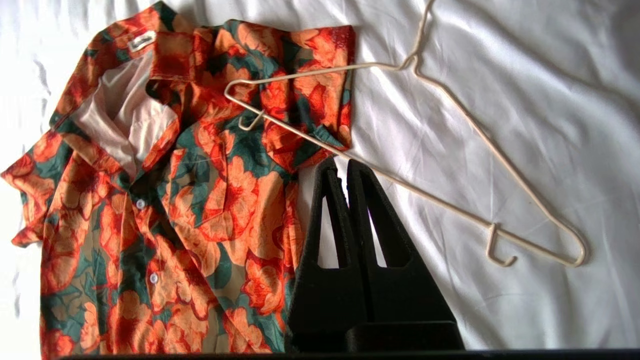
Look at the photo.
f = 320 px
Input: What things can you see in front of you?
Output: A floral shirt, a hanger and a white sheet.
Input: Straight-line distance, the shirt near <200, 200> to the surface at <48, 80> (centimetres)?
Output: I get 44.7 cm.
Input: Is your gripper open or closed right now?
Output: My gripper is closed, or very nearly so, with its fingertips close together.
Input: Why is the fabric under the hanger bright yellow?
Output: It isn't yellow; the fabric is white.
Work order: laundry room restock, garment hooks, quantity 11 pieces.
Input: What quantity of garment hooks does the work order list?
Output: The work order lists 11 pieces.
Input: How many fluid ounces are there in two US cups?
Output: There are 16 US fluid ounces in two US cups.
